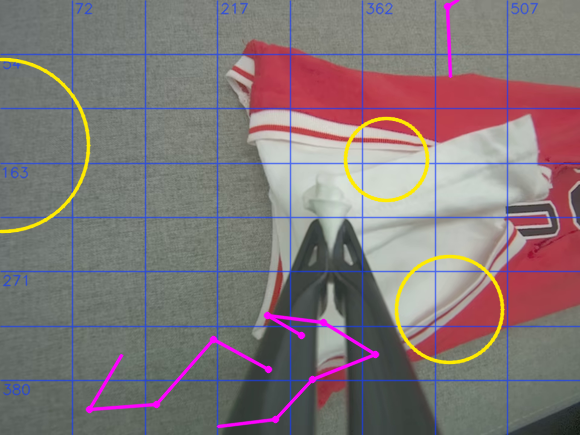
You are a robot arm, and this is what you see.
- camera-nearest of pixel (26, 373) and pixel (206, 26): pixel (26, 373)
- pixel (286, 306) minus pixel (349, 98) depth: -10.3 cm
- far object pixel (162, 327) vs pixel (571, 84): pixel (571, 84)
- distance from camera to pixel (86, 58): 18.5 cm
